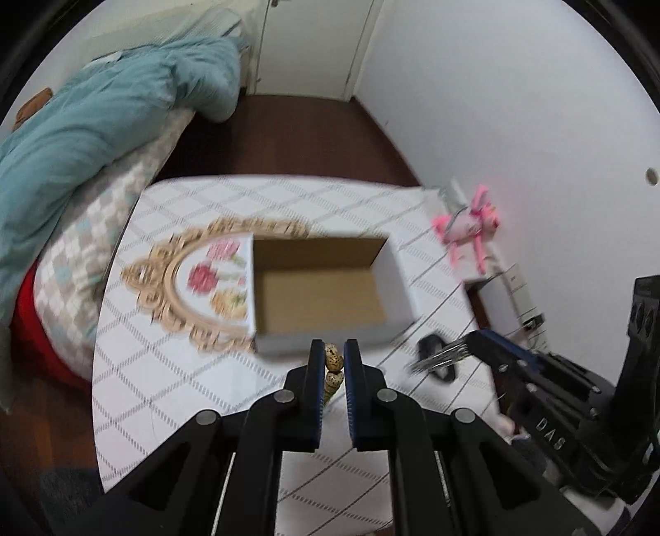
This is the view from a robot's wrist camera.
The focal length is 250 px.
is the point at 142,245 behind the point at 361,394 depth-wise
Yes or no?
Yes.
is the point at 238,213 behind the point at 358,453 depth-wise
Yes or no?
Yes.
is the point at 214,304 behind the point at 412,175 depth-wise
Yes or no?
No.
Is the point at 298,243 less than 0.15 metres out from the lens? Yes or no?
No.
